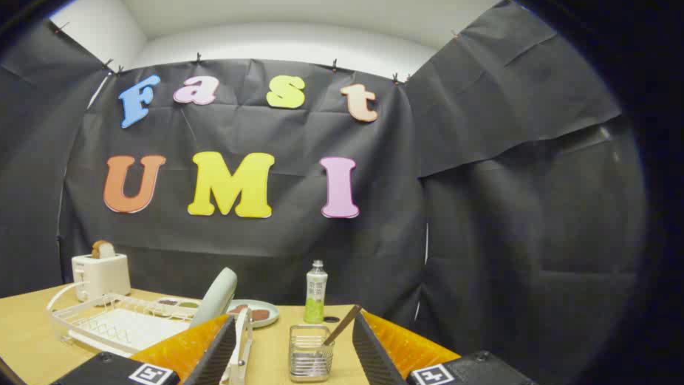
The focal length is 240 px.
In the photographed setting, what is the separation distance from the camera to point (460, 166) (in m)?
0.93

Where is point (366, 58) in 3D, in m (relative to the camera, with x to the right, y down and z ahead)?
(0.218, -1.048, 1.355)

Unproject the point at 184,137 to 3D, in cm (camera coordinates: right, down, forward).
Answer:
(-68.8, -31.4, 88.0)

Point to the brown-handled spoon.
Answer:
(344, 324)

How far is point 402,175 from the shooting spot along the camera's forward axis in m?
1.14

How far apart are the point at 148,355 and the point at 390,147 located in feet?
4.04

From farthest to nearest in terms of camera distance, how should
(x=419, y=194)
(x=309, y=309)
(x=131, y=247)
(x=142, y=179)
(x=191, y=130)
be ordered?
(x=419, y=194), (x=191, y=130), (x=142, y=179), (x=131, y=247), (x=309, y=309)

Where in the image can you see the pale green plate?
[215, 295]

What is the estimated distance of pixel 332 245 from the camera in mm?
979

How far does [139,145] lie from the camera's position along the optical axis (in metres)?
0.79

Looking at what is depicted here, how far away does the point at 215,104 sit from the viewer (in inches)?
38.13

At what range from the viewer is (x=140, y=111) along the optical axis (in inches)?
31.77

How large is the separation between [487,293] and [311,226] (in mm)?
776

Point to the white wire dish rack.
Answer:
[114, 324]

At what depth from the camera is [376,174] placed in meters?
1.13

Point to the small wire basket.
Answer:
[310, 353]

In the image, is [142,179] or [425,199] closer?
[142,179]

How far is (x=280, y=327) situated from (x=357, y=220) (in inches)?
24.66

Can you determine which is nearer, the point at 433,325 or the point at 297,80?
the point at 433,325

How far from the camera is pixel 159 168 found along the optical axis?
0.81 meters

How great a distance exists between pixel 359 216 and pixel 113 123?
137.8cm
